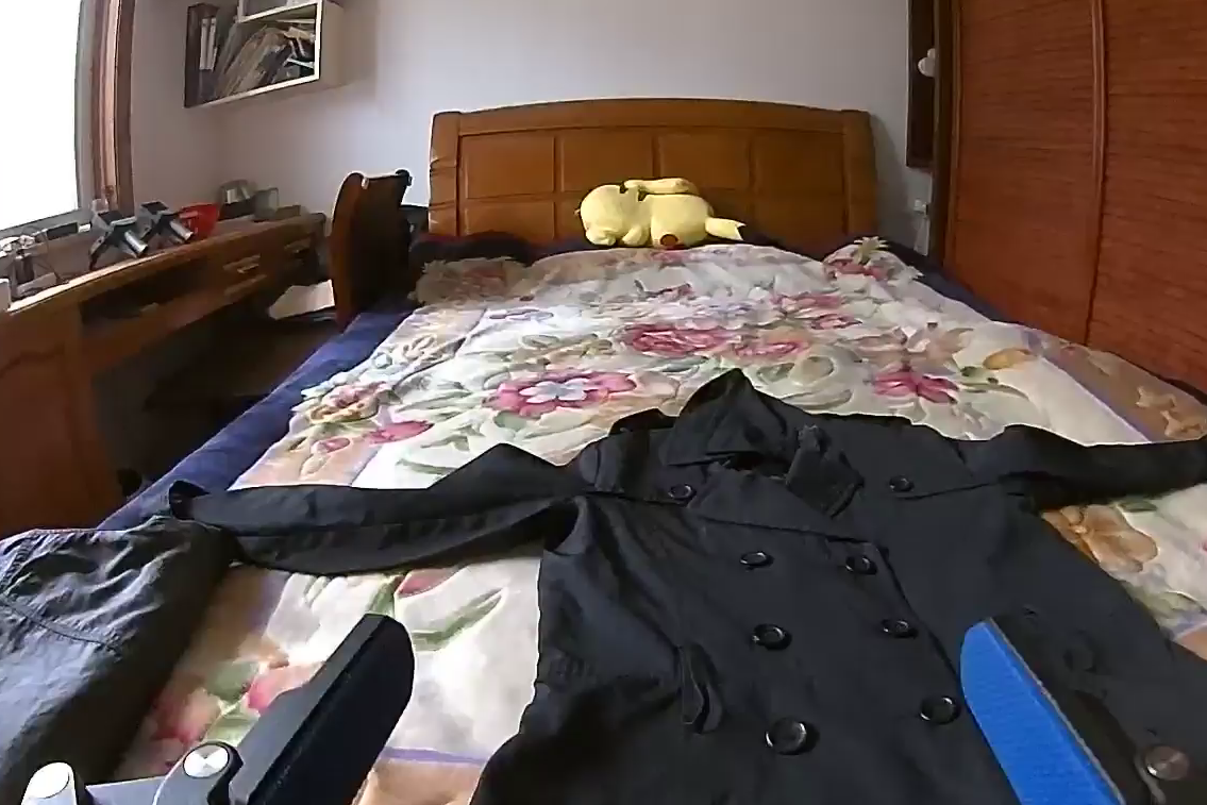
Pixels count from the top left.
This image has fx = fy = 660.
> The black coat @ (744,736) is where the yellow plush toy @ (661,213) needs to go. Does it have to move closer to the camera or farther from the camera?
Closer
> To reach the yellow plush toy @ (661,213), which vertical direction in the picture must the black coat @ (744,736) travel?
Up
